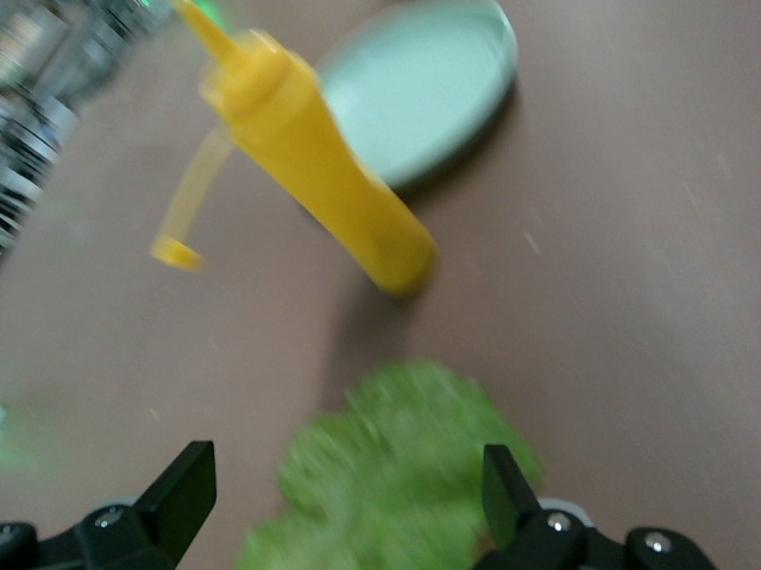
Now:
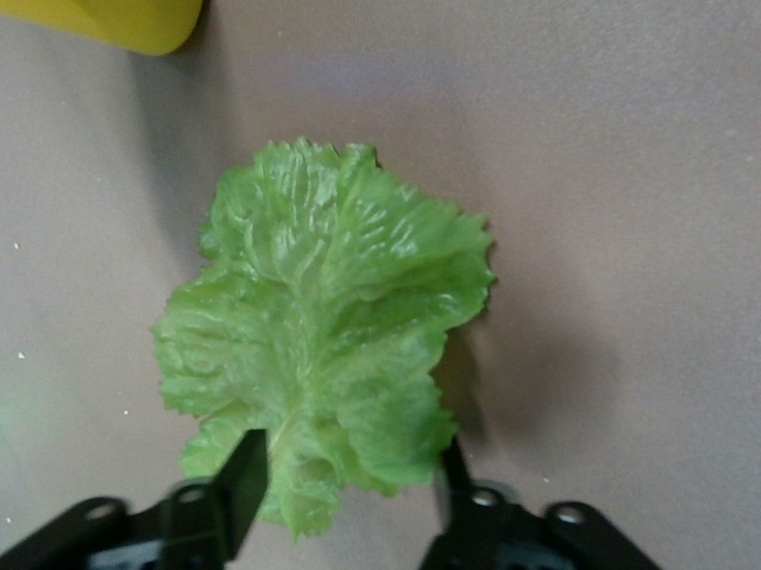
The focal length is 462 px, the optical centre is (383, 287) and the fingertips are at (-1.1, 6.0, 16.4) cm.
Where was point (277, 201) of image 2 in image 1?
[410, 388]
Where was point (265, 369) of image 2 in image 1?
[350, 491]
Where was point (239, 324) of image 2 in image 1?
[347, 456]
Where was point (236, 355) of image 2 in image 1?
[335, 474]
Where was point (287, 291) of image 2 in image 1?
[389, 446]
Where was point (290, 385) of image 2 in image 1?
[359, 511]
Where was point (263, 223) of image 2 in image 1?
[395, 397]
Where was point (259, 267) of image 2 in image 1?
[378, 424]
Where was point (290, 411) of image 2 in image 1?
[346, 536]
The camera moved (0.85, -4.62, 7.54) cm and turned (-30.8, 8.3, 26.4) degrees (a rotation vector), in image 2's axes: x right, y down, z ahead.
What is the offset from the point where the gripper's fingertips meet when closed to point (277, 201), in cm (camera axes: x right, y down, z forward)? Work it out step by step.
Same point in image 1: (410, 388)
Lens distortion: small
Without the rotation = (410, 388) rotated by (30.8, -8.3, -26.4) degrees = (328, 134)
Disparity in y = 134 − 201 = -67 px
Pixels from centre = 134 − 287 = -153 px
Depth = (focal length × move down − pixels from centre × move ahead) ÷ disparity = (462 × (-4.62) − (-153) × 7.54) ÷ (-67) = (-2134.44 − (-1153.62)) ÷ (-67) = -980.82 ÷ (-67) = 14.6 cm
Right of the camera = (x − centre x) × depth ÷ focal length = (277 − 383) × 14.6 ÷ 462 = -3.3 cm
Down from the camera = (y − centre y) × depth ÷ focal length = (201 − 287) × 14.6 ÷ 462 = -2.7 cm
Offset = (right, down, depth) − fingertips = (-3.3, -2.7, 14.6) − (-1.1, 6.0, 16.4) = (-2.2, -8.7, -1.8) cm
Between the fingers? no
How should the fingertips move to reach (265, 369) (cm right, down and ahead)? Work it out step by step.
Same point in image 1: (350, 491)
Lens distortion: small
Without the rotation = (350, 491) rotated by (30.8, -8.3, -26.4) degrees = (321, 248)
Disparity in y = 248 − 369 = -121 px
Pixels from centre = 248 − 287 = -39 px
Depth = (focal length × move down − pixels from centre × move ahead) ÷ disparity = (462 × (-4.62) − (-39) × 7.54) ÷ (-121) = (-2134.44 − (-294.06)) ÷ (-121) = -1840.38 ÷ (-121) = 15.2 cm
Right of the camera = (x − centre x) × depth ÷ focal length = (265 − 383) × 15.2 ÷ 462 = -3.9 cm
Down from the camera = (y − centre y) × depth ÷ focal length = (369 − 287) × 15.2 ÷ 462 = 2.7 cm
Offset = (right, down, depth) − fingertips = (-3.9, 2.7, 15.2) − (-1.1, 6.0, 16.4) = (-2.8, -3.3, -1.2) cm
Between the fingers? no
